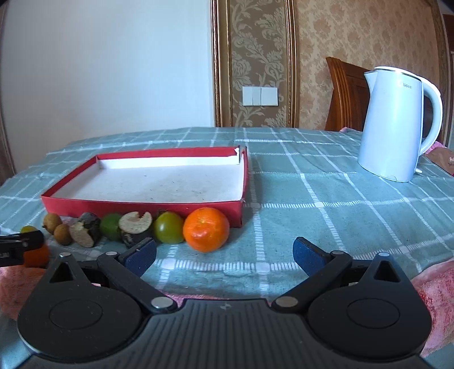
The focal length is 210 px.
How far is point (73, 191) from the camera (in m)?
0.316
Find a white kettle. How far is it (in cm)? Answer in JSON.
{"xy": [391, 148], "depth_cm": 31.7}
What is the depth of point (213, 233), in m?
0.191
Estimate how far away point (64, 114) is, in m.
0.782
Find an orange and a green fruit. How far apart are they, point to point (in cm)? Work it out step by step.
Orange: at (205, 227), depth ≈ 19.2 cm
Green fruit: at (169, 223), depth ≈ 20.5 cm
Difference across the image ≈ 3.8 cm
Depth difference = 20.5 − 19.2 = 1.3 cm
Distance = √(difference across the image² + depth difference²) = √(3.8² + 1.3²) = 4.0 cm
